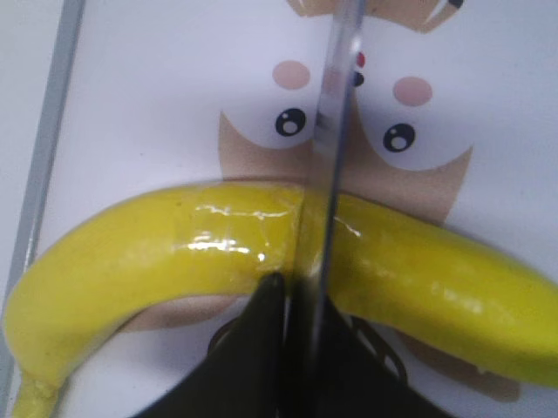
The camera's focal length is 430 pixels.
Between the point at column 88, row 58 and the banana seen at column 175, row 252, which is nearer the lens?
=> the banana seen at column 175, row 252
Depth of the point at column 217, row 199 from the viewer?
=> 5.0 inches
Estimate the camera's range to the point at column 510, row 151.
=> 5.6 inches
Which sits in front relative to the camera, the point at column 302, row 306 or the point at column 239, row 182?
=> the point at column 302, row 306
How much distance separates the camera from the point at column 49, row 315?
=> 4.7 inches
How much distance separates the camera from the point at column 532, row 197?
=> 5.6 inches
